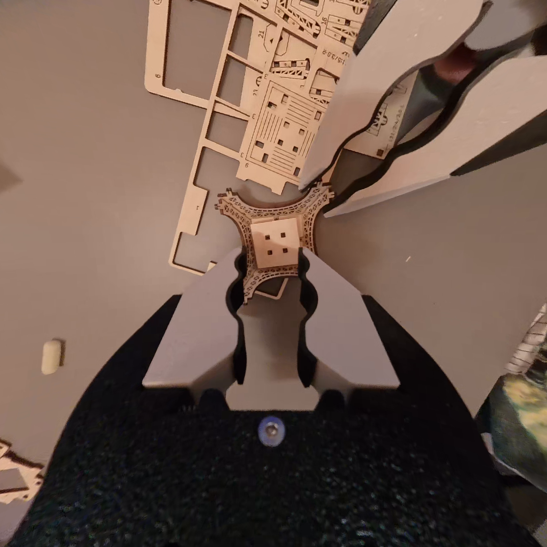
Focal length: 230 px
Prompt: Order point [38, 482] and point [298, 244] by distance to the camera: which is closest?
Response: point [298, 244]

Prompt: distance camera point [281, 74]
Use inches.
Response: 5.7 in

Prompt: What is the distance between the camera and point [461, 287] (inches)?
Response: 8.0 in

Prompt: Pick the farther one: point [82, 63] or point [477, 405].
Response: point [477, 405]

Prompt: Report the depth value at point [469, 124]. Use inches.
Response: 3.7 in

